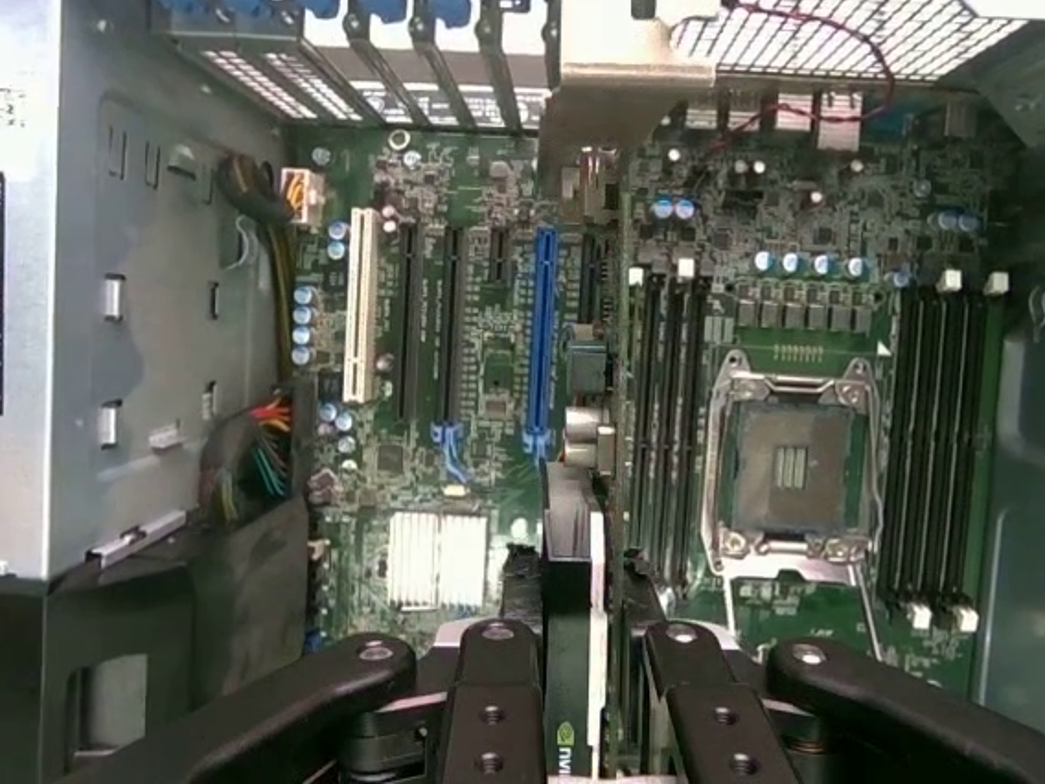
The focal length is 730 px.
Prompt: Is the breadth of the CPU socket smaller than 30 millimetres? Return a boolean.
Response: False

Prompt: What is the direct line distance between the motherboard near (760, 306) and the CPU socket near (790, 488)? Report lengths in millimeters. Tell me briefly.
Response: roughly 84 millimetres

